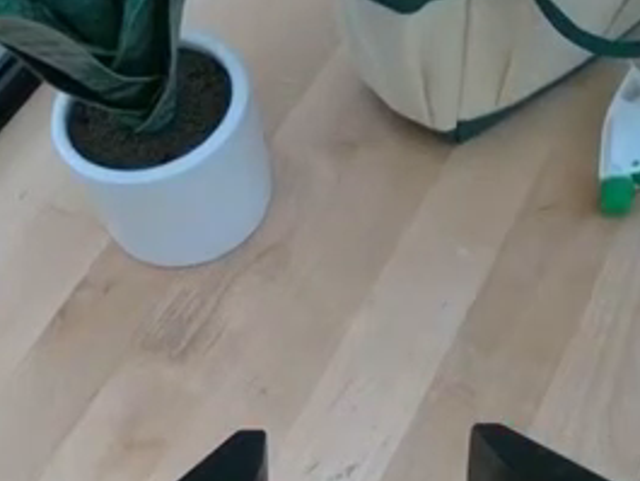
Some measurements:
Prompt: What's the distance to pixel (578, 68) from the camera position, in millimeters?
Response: 431 millimeters

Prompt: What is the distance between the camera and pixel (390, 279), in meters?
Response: 0.386 meters

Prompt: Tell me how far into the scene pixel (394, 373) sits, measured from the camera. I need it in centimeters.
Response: 35.8 centimeters

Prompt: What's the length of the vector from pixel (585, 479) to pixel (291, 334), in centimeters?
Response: 29.5 centimeters

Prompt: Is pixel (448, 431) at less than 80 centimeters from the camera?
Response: yes

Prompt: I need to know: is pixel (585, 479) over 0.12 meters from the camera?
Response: no

